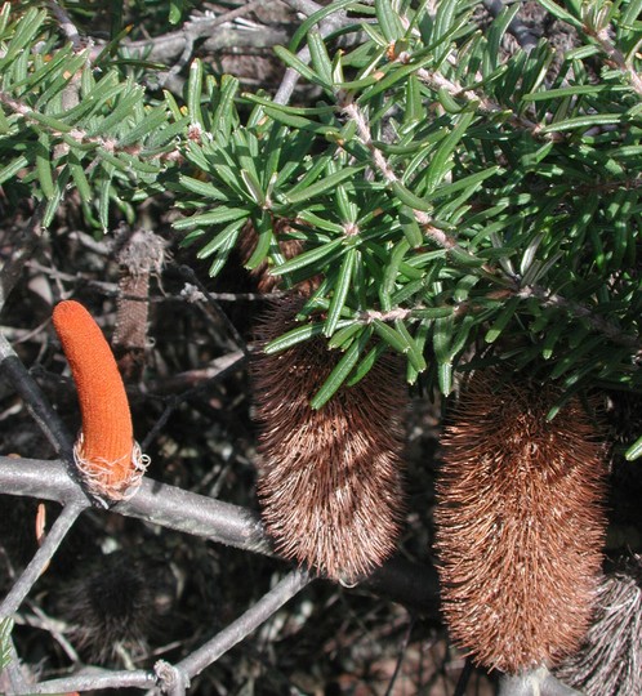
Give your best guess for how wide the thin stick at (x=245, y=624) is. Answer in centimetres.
0.8 cm
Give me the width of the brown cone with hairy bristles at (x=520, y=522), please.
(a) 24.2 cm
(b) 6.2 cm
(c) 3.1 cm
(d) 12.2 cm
b
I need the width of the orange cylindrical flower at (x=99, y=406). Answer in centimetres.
1.7 cm
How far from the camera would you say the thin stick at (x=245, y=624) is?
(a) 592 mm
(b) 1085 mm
a
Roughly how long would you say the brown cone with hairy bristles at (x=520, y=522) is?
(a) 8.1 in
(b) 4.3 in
b
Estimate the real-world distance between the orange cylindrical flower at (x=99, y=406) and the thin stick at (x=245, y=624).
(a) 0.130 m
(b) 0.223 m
a
